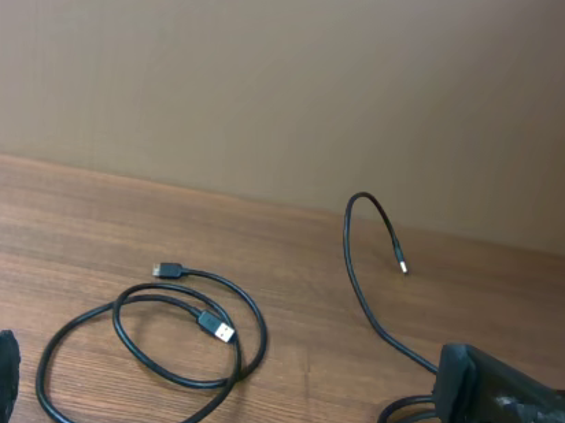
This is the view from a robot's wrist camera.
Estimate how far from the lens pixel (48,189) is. 0.528 m
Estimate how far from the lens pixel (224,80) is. 0.568 m
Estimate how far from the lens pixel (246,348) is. 0.368 m
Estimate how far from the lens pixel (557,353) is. 0.466 m
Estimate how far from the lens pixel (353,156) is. 0.623 m
